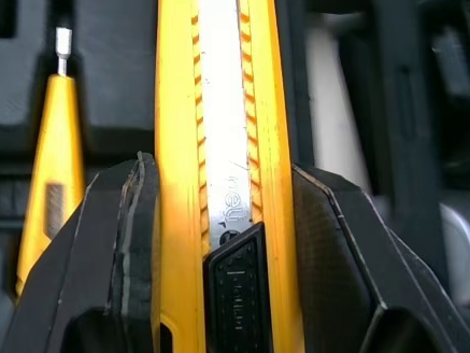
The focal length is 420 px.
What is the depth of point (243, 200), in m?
0.09
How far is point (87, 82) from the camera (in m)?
0.12
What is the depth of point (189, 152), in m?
0.10
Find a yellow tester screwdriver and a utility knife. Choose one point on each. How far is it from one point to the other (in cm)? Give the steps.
Yellow tester screwdriver: pixel (53, 165), depth ≈ 11.5 cm
Utility knife: pixel (221, 173), depth ≈ 9.6 cm
Difference across the image ≈ 4.4 cm
Depth difference = 11.5 - 9.6 = 1.9 cm
Distance = √(difference across the image² + depth difference²) = √(4.4² + 1.9²) = 4.8 cm
